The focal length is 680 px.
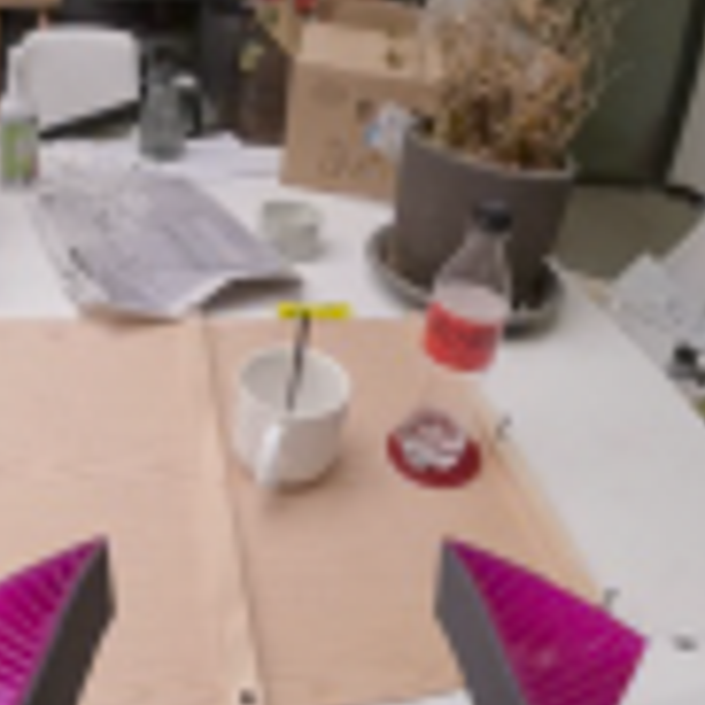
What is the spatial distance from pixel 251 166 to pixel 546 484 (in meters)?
0.790

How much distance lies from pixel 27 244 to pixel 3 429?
36.9 centimetres

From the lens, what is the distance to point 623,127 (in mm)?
3624

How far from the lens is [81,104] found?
1754 millimetres

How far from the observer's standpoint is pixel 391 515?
55.3 centimetres

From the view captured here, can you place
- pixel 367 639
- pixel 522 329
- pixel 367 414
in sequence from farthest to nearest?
pixel 522 329 > pixel 367 414 > pixel 367 639

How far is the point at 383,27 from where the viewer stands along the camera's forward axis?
1127 millimetres

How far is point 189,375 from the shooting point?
2.082ft

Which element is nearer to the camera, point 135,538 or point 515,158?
point 135,538

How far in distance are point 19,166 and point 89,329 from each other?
1.344 feet

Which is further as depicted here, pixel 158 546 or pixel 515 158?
pixel 515 158

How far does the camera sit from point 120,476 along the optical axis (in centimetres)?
52.9

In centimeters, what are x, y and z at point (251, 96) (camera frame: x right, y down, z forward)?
(-32.2, -84.0, 210.1)

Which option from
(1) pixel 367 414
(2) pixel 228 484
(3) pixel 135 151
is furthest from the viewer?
(3) pixel 135 151

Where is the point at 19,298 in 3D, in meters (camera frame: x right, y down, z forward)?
(-0.384, -0.059, 0.715)

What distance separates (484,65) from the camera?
29.79 inches

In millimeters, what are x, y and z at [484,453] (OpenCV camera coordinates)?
(126, 96, 633)

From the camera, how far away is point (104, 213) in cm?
89.4

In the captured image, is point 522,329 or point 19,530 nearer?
point 19,530

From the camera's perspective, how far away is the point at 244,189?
3.514 feet

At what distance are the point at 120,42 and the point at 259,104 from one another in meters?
0.521

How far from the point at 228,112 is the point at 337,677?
2.204 m

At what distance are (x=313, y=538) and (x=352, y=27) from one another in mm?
954
